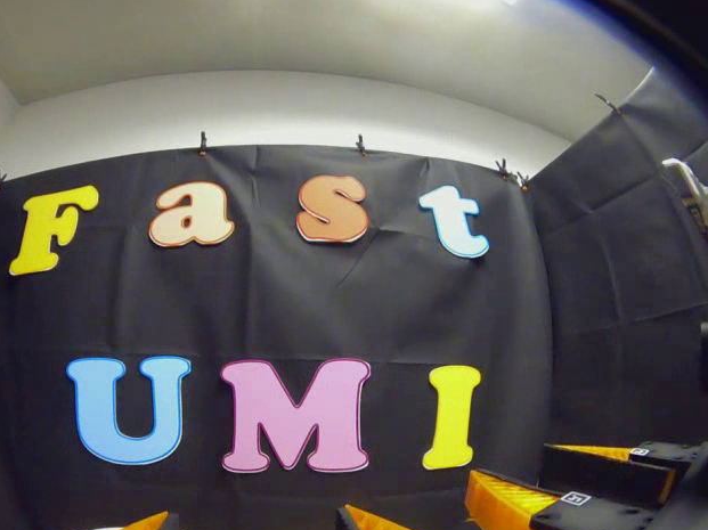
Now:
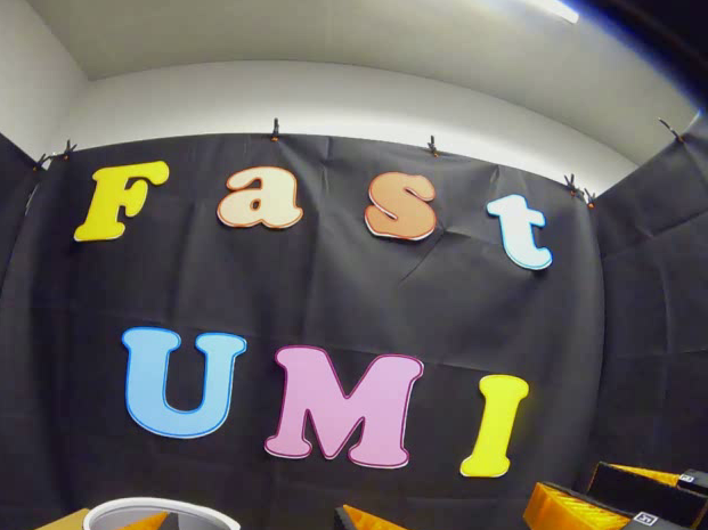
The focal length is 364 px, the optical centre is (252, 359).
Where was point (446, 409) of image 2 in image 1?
[398, 407]
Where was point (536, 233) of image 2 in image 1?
[470, 221]
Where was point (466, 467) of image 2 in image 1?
[429, 461]
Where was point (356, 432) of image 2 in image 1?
[311, 439]
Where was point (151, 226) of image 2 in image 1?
[84, 253]
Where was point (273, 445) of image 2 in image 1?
[230, 461]
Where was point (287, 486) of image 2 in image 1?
[251, 500]
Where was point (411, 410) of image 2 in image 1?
[363, 412]
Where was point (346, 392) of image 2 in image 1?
[295, 401]
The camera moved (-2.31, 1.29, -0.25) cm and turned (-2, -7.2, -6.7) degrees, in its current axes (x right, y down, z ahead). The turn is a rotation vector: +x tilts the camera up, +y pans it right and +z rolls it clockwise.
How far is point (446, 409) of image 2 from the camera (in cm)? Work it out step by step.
In image 1: (398, 407)
Lens distortion: too large to triangulate
Depth ≈ 76.8 cm
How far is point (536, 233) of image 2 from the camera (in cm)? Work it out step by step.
In image 1: (470, 221)
Lens distortion: too large to triangulate
Depth ≈ 76.4 cm
